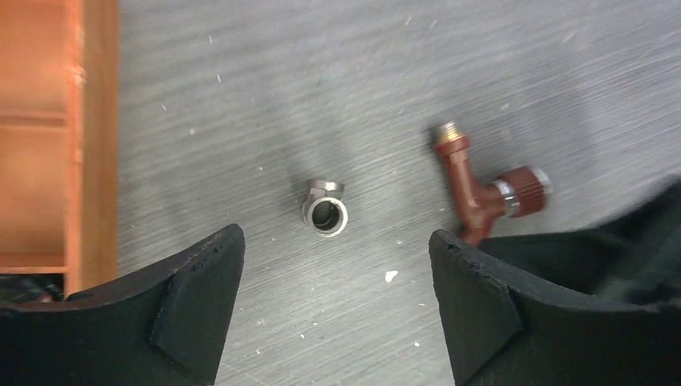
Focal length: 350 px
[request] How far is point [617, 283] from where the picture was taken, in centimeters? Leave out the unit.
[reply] 15.6
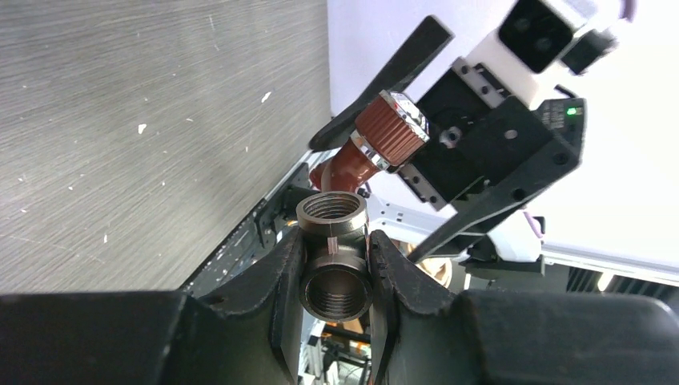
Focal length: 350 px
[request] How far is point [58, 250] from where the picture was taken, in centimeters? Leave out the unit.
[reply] 26.8
